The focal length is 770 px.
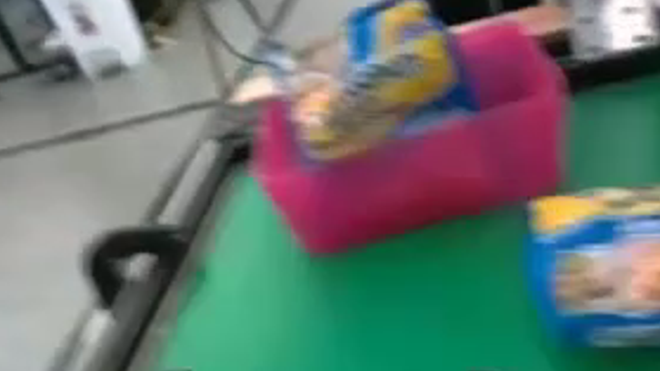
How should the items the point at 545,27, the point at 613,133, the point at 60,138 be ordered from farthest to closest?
1. the point at 60,138
2. the point at 545,27
3. the point at 613,133

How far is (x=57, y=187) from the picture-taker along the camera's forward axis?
3.036 metres

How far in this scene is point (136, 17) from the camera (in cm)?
393.2

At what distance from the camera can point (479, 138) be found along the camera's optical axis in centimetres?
46.8

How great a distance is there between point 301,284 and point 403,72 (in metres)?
0.143

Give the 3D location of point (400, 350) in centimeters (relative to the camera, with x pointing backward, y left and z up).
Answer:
(-40.3, -3.7, -8.8)

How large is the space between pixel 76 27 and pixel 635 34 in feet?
12.115

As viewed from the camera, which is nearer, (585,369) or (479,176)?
(585,369)

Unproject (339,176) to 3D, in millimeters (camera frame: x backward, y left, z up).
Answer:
(-476, -5, 5)

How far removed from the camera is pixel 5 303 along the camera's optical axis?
2379mm

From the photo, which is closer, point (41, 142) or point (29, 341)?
point (29, 341)

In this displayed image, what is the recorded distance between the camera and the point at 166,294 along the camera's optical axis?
0.520 metres

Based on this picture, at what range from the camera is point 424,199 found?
48.6 cm

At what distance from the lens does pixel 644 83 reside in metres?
0.558

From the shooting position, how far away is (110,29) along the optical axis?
12.758ft

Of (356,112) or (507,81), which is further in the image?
(507,81)

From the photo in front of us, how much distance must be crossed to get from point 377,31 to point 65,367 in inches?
69.83

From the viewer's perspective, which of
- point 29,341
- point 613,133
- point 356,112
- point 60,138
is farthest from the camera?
point 60,138

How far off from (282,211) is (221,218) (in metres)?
0.108

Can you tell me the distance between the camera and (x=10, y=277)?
99.40 inches

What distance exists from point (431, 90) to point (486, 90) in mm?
77

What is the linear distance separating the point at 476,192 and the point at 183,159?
2506 millimetres

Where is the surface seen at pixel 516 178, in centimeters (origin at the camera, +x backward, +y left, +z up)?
(-48.0, -11.2, 0.3)
